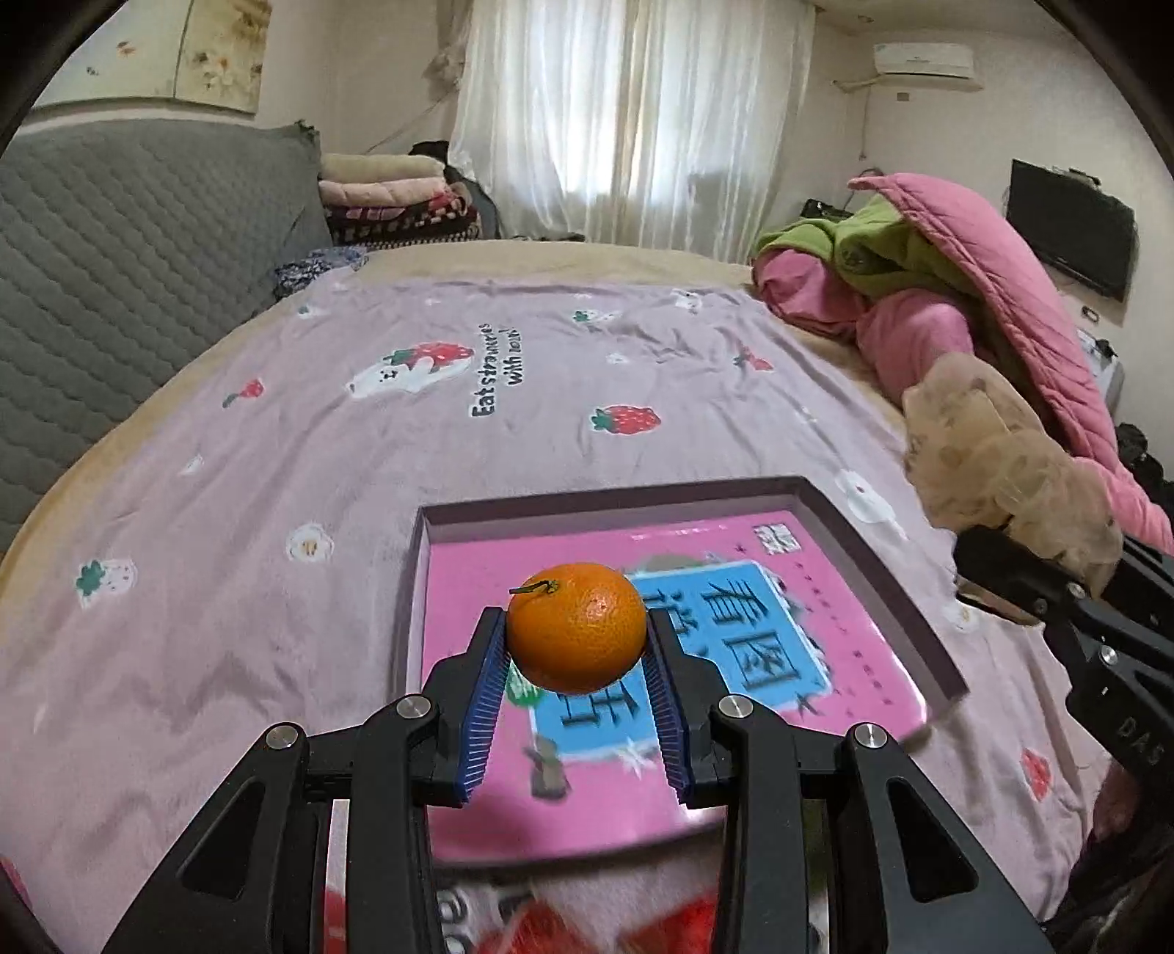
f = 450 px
The real width of the orange is roughly 3.5 centimetres.
distance from the orange at pixel (577, 627) to the lilac strawberry-print bedspread at pixel (226, 594) is roughly 27.6 centimetres
Looking at the orange and the lilac strawberry-print bedspread, the one further back is the lilac strawberry-print bedspread.
